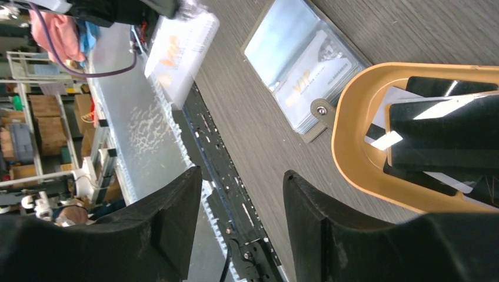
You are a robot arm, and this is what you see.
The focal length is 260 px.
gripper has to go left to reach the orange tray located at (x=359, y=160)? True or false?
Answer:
False
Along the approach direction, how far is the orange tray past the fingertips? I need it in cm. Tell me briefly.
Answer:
It's 5.7 centimeters.
